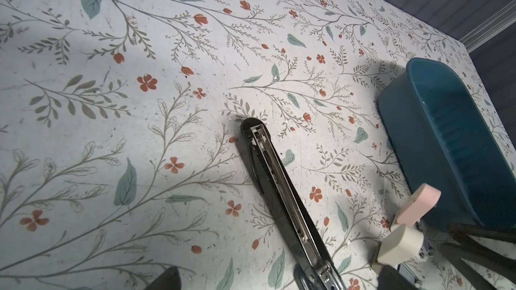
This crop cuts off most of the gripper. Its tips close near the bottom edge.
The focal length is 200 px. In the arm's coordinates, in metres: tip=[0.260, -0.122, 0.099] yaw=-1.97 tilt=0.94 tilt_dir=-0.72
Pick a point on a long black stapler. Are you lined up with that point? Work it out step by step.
Long black stapler: pixel (280, 182)
Where the gripper would land if it went straight down: (235, 268)
Error right in the image ≈ 0.029 m
Error up in the image ≈ 0.067 m
Image right, in the arm's axes = (cos(yaw), sin(yaw)) = (cos(-1.97), sin(-1.97)) = (-0.389, -0.921)
Image up, in the arm's axes = (-sin(yaw), cos(yaw)) = (0.921, -0.389)
Move = error right × image right + error up × image up = 0.029 × (-0.389, -0.921) + 0.067 × (0.921, -0.389) = (0.050, -0.053) m
New position = tip + move = (0.260, -0.122) + (0.050, -0.053) = (0.310, -0.175) m
Distance to move = √(0.050² + (-0.053)²) = 0.073 m
Lined up (within 0.02 m)? 0.073 ≥ 0.02, so no
